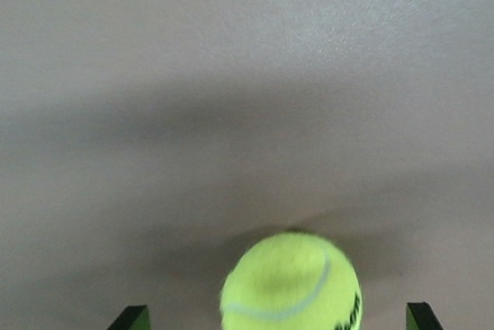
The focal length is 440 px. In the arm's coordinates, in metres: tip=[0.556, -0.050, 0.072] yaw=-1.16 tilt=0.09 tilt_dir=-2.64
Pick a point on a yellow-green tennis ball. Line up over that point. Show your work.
Yellow-green tennis ball: pixel (290, 300)
Where the gripper would land: (282, 266)
Gap right in the image ≈ 0.003 m
Gap up in the image ≈ -0.010 m
Image right, in the arm's axes = (cos(yaw), sin(yaw)) = (cos(-1.16), sin(-1.16)) = (0.399, -0.917)
Image up, in the arm's axes = (-sin(yaw), cos(yaw)) = (0.917, 0.399)
Move = gap right · image right + gap up · image up = 0.003 · (0.399, -0.917) + (-0.010) · (0.917, 0.399) = (-0.008, -0.007) m
New position = tip + move = (0.556, -0.050) + (-0.008, -0.007) = (0.548, -0.057) m
Distance to move = √((-0.008)² + (-0.007)²) = 0.011 m
Lined up before moving (within 0.02 m)? 0.011 < 0.02, so yes
